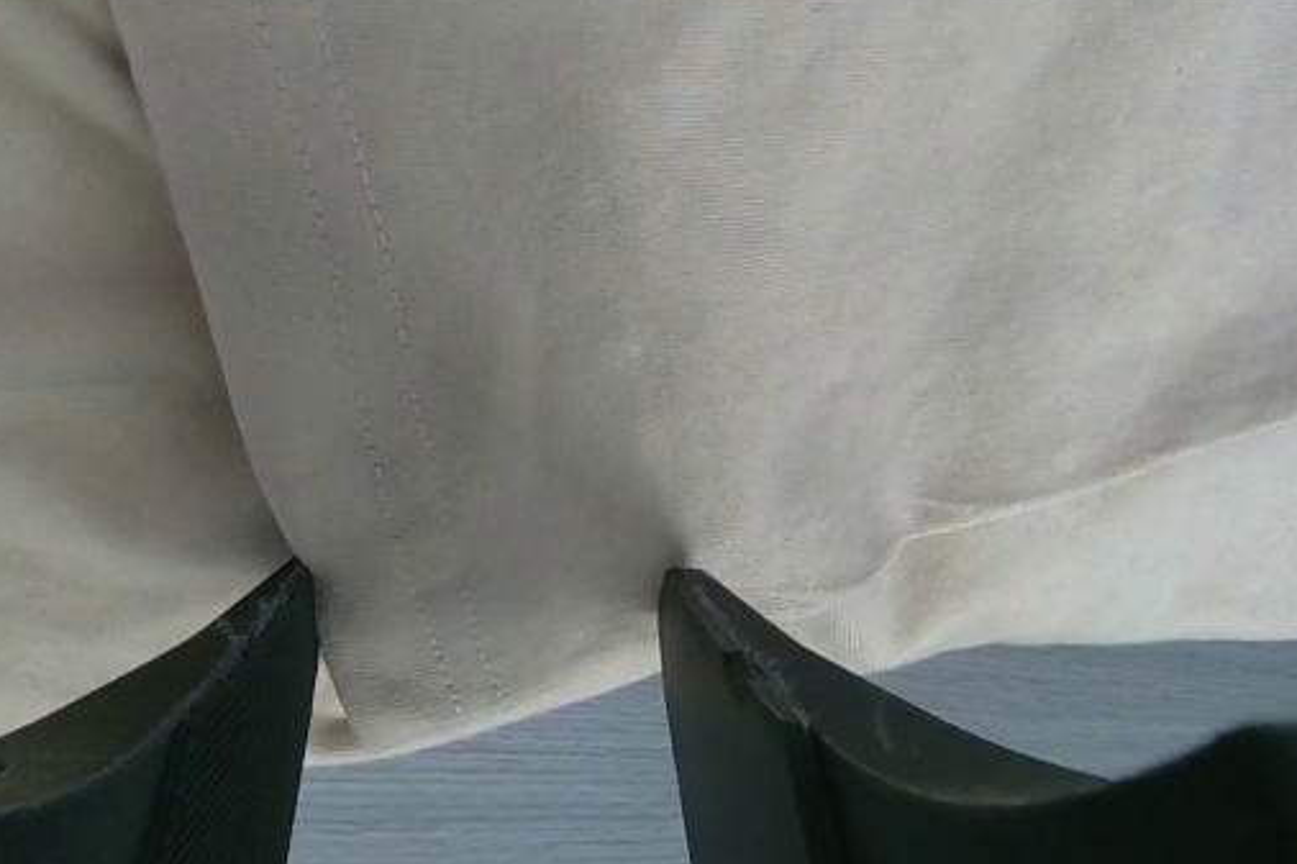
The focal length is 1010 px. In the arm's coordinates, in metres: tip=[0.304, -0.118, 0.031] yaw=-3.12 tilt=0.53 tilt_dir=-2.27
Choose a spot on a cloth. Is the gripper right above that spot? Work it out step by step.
Cloth: at (829, 224)
Where the gripper would land: (494, 580)
Offset right in the image: about 0.056 m
Offset up in the image: about 0.048 m
Image right, in the arm's axes = (cos(yaw), sin(yaw)) = (cos(-3.12), sin(-3.12)) = (-1.000, -0.022)
Image up, in the arm's axes = (-sin(yaw), cos(yaw)) = (0.022, -1.000)
Move = offset right * image right + offset up * image up = 0.056 * (-1.000, -0.022) + 0.048 * (0.022, -1.000) = (-0.055, -0.049) m
Goal = tip + move = (0.304, -0.118) + (-0.055, -0.049) = (0.249, -0.167) m
Distance to move = sqrt((-0.055)^2 + (-0.049)^2) = 0.074 m
Lined up (within 0.02 m)? 0.074 >= 0.02, so no
